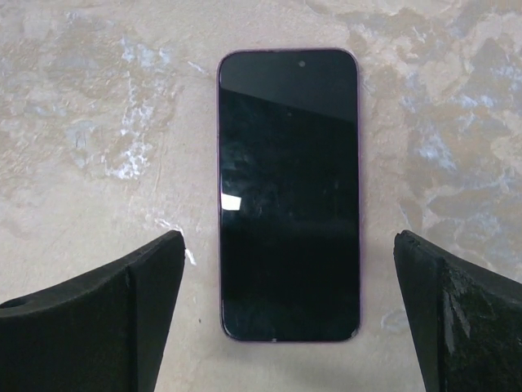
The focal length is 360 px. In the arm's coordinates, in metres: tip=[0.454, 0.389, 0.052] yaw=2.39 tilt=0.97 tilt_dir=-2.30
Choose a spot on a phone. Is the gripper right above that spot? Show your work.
Phone: at (289, 230)
Where the gripper would land: (291, 236)
Gap right in the picture: about -0.001 m
Gap up in the picture: about 0.003 m
Picture right, in the arm's axes = (cos(yaw), sin(yaw)) = (cos(2.39), sin(2.39)) = (-0.731, 0.683)
Picture up, in the arm's axes = (-sin(yaw), cos(yaw)) = (-0.683, -0.731)
Move = gap right * picture right + gap up * picture up = -0.001 * (-0.731, 0.683) + 0.003 * (-0.683, -0.731) = (-0.001, -0.003) m
New position = tip + move = (0.454, 0.389) + (-0.001, -0.003) = (0.453, 0.386) m
Distance to move = sqrt((-0.001)^2 + (-0.003)^2) = 0.003 m
Lined up (within 0.02 m)? 0.003 < 0.02, so yes
